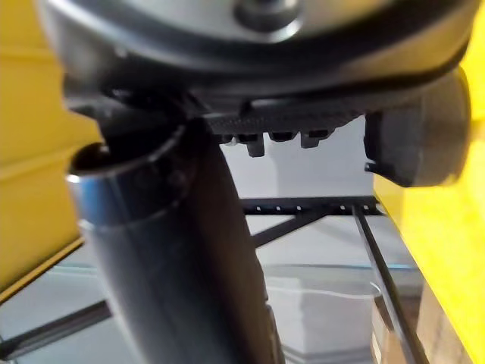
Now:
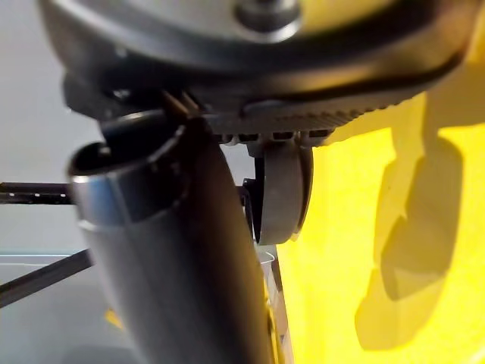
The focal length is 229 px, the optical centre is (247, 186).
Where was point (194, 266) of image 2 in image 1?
on the gripper
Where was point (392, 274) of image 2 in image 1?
out of view
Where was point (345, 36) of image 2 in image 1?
on the gripper
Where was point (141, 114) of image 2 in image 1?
moved
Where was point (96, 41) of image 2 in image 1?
on the gripper
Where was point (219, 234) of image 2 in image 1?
on the gripper
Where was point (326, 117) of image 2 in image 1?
on the gripper
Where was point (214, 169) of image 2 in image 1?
on the gripper
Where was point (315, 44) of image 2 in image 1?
on the gripper
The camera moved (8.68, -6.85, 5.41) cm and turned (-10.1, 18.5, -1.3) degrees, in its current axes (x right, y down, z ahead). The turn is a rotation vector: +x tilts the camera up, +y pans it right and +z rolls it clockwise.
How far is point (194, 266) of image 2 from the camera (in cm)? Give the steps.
Match in image 1: it moves with the camera, so can't triangulate
Depth ~ 5.4 cm
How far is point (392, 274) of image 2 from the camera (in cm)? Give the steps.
Match in image 1: out of view, so can't triangulate
Depth ~ 8.8 cm
